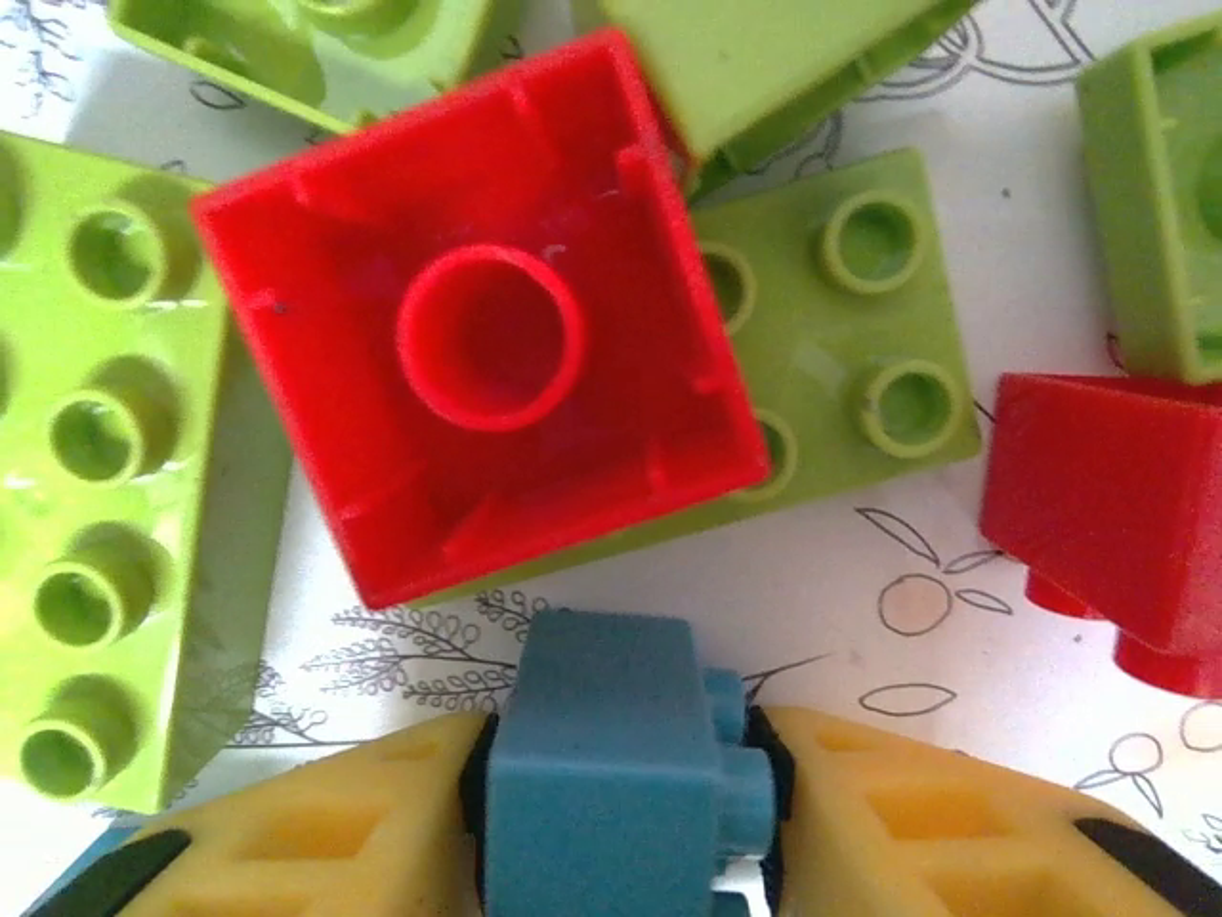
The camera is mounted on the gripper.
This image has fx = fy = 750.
Before I do anything, I need to know how wide the upside-down red lego at (x=478, y=325) is. Answer: The upside-down red lego at (x=478, y=325) is approximately 3.1 cm in width.
How far does the camera sit from the small blue lego at (x=600, y=765)? Answer: From the viewpoint of this photo, the small blue lego at (x=600, y=765) is 6.2 cm away.
